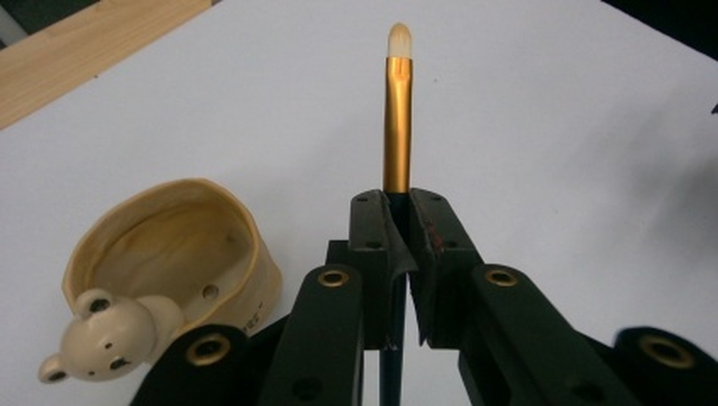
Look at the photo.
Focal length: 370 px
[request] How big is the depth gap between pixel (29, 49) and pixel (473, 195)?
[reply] ~0.047 metres
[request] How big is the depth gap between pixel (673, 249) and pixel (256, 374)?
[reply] ~0.196 metres
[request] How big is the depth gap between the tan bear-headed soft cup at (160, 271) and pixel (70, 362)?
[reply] ~0.093 metres
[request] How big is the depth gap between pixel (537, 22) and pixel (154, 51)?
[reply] ~0.050 metres
